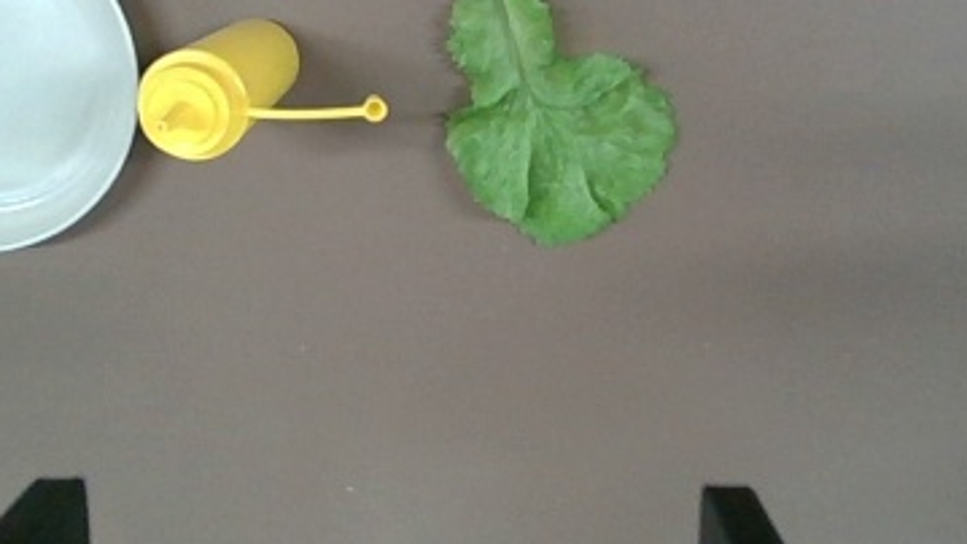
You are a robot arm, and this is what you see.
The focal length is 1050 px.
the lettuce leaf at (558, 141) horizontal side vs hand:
Right.
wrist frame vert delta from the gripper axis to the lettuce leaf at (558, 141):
Up 6 millimetres.
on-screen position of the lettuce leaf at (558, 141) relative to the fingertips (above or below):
Above.
